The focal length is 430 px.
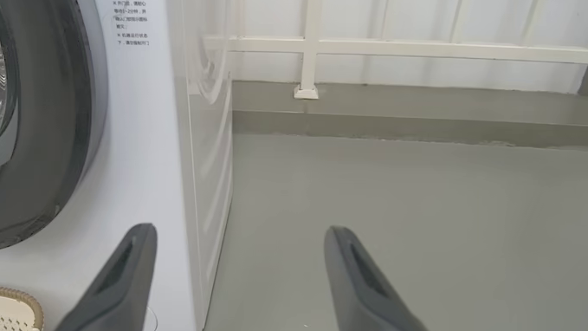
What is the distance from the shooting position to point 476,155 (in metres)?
1.20

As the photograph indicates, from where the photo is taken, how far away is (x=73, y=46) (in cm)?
32.5

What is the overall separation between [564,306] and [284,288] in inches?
17.83

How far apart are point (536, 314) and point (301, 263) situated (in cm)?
37.8

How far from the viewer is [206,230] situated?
59.6 cm

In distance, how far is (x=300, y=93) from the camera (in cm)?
128.9

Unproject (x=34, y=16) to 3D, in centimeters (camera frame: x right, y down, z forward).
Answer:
(-20.8, -12.0, 31.6)

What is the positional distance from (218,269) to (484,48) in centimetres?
95.4

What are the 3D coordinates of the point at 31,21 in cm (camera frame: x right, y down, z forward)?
(-21.2, -11.8, 31.9)

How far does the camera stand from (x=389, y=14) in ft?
4.03

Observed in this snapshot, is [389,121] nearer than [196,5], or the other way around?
[196,5]

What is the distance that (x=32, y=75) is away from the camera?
34.8 centimetres

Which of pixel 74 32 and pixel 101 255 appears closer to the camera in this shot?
pixel 74 32

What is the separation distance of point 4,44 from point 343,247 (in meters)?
0.38

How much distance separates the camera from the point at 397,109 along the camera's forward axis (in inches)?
50.17

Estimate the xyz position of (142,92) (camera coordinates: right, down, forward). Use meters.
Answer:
(-0.142, -0.069, 0.388)

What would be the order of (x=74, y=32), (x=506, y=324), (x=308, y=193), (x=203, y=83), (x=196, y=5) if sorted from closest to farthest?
(x=74, y=32) → (x=196, y=5) → (x=203, y=83) → (x=506, y=324) → (x=308, y=193)

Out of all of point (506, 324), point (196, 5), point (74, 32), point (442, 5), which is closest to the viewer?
point (74, 32)

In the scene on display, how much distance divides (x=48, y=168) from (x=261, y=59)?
1.00 meters

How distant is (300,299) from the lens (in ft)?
2.38

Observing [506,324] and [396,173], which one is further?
[396,173]

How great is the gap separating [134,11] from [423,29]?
3.508ft

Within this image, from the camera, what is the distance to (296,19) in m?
1.22
